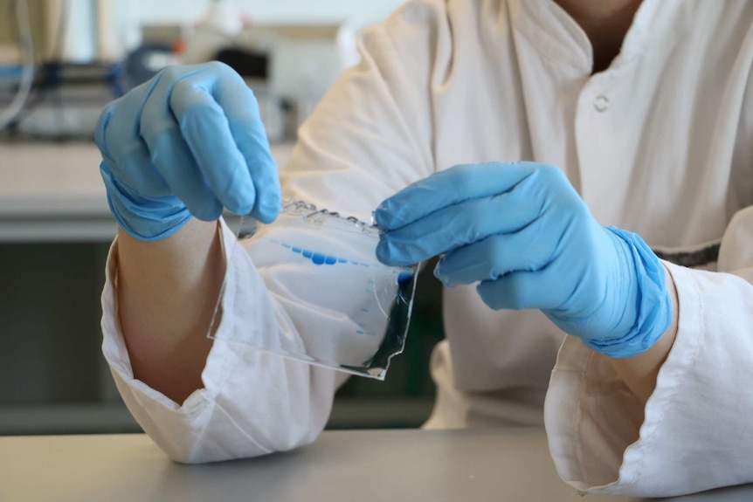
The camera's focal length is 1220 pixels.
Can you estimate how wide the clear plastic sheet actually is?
97 millimeters
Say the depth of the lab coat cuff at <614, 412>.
757 millimeters
